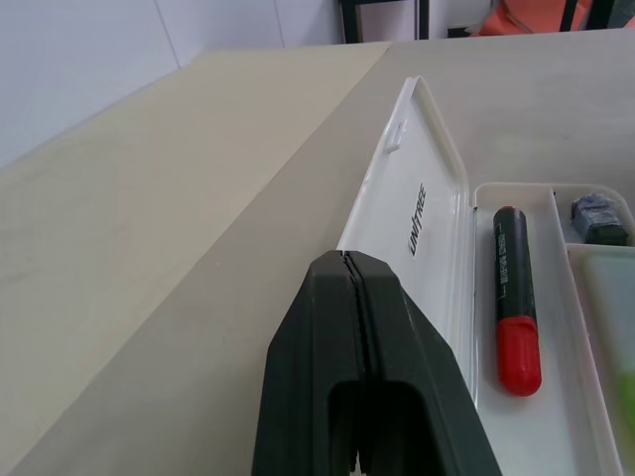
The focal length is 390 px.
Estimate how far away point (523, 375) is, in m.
0.160
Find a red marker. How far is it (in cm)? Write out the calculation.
Pixel: (517, 327)
Endpoints: (496, 302), (533, 299)
Size in the image = sqrt((533 - 496)**2 + (302 - 299)**2) = 37 px
True size ~ 1.7 cm
Depth = focal length * true size / size in the image = 390 * 1.7 / 37 = 17.9 cm
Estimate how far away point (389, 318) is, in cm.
6.6
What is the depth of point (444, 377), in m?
0.061
